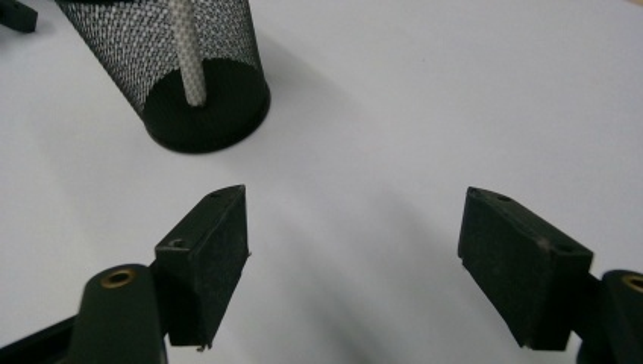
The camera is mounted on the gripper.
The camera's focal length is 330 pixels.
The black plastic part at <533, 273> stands 3.1 inches high.
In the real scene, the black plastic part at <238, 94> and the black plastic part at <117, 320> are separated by 6.2 inches, point to point.
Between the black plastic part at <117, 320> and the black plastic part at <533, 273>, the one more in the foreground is the black plastic part at <117, 320>.
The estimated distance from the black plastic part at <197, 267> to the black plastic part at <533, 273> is 3.5 inches.
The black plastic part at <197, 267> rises 3.2 inches from the table.
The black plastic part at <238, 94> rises 1.0 inches from the table.
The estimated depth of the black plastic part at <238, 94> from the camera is 7.9 inches.
